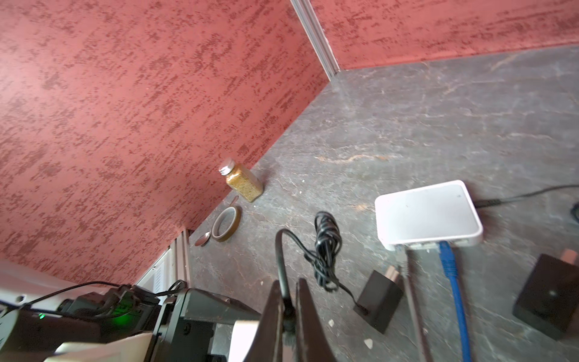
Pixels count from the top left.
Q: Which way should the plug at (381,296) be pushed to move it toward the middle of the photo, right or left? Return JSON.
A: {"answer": "left"}
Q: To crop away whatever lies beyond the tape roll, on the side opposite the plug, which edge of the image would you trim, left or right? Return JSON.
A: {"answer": "left"}
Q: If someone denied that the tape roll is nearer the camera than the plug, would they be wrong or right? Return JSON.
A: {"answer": "right"}
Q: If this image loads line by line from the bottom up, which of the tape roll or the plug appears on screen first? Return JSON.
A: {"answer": "the plug"}
